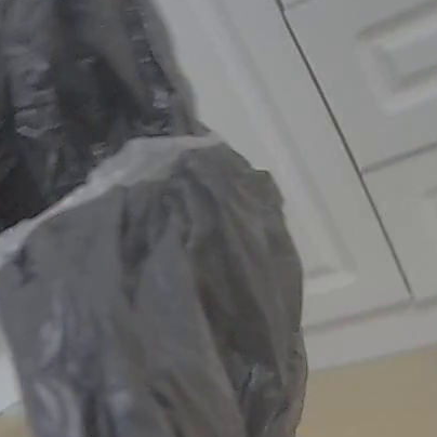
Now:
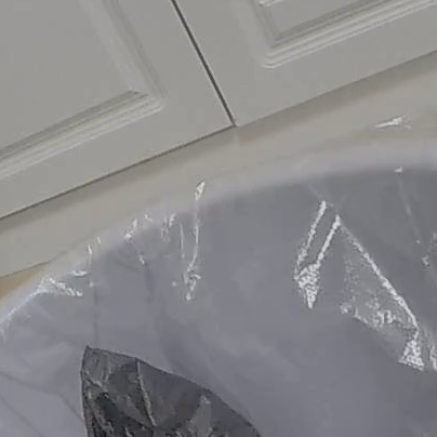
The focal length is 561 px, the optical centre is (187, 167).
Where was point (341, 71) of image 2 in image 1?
out of view
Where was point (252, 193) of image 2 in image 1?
out of view
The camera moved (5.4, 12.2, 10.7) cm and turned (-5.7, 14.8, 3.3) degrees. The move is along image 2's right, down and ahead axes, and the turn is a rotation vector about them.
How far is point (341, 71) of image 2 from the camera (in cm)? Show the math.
Same point in image 1: out of view, so can't triangulate
Depth by eye ≈ 53.2 cm
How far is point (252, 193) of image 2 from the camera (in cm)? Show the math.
Same point in image 1: out of view, so can't triangulate
Depth by eye ≈ 16.3 cm
